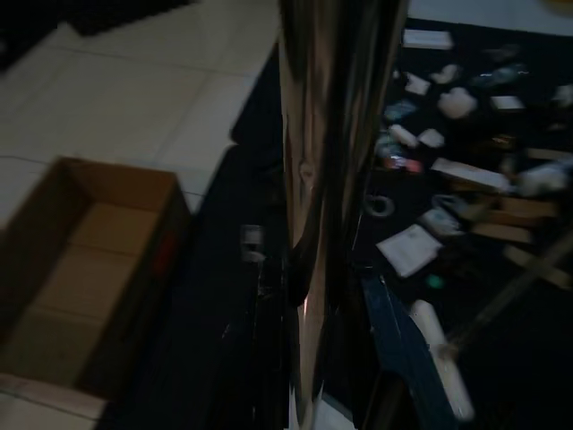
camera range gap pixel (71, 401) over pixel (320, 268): 61 centimeters
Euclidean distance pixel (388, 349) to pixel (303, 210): 3 centimeters
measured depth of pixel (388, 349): 7 centimeters
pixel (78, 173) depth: 83 centimeters
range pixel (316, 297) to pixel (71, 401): 80 centimeters
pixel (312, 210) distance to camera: 7 centimeters
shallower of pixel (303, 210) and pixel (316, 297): Pixel (303, 210)
